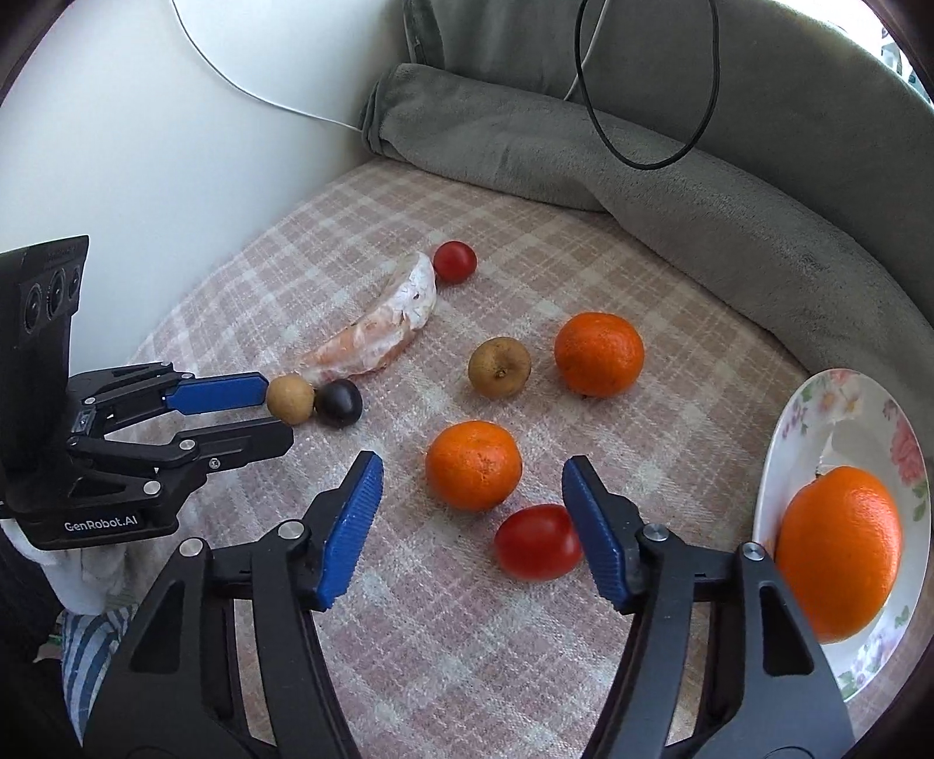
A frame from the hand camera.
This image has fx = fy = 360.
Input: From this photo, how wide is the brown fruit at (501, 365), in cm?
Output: 2.7 cm.
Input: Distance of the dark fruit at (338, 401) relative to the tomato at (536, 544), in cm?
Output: 11.0 cm.
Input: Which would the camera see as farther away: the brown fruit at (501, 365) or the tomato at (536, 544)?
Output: The brown fruit.
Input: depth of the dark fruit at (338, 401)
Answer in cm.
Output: 16.4 cm.
